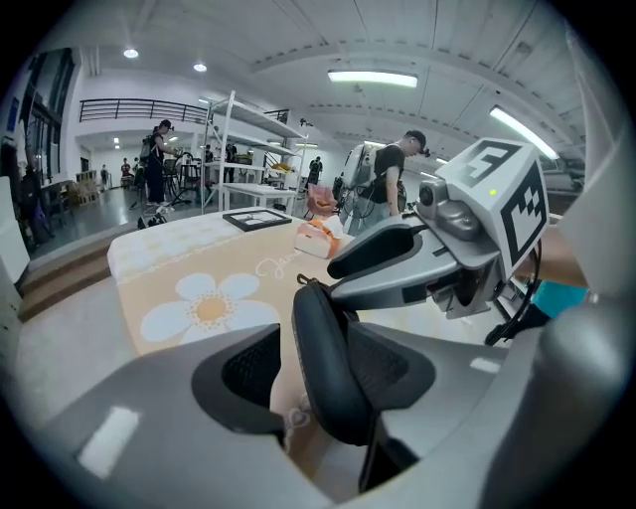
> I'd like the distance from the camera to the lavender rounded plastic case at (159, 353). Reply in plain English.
The camera can't see the lavender rounded plastic case from here.
